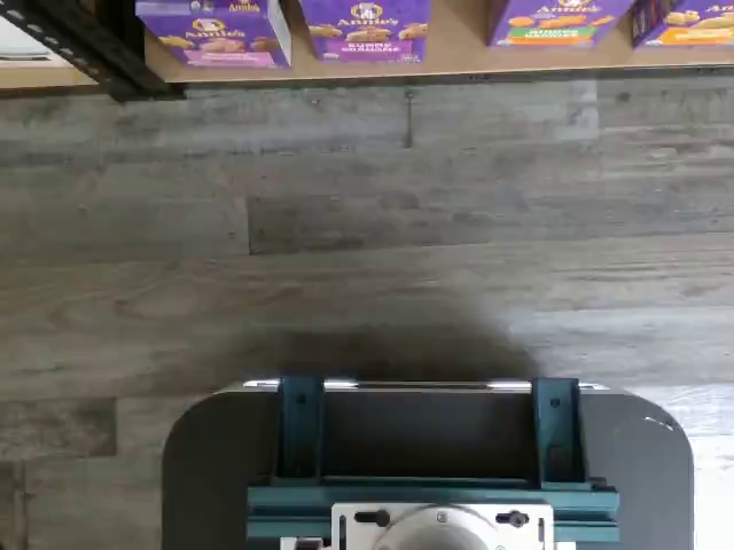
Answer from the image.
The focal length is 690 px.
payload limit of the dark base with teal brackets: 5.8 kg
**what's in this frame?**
A top-down view of a grey wood-plank floor with purple Annie's snack boxes on a shelf along the top and a dark robot base with teal brackets at the bottom.

**What's the z-distance of the point at 430,494 from the camera? [centimeters] Leave out the unit.**
58.6

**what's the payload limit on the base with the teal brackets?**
5.8 kg

**What's the range from the camera to the spot at 399,275? [centimeters] Leave out the unit.**
98.4

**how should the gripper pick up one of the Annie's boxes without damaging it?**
Grip the sides gently, don't crush the cardboard.

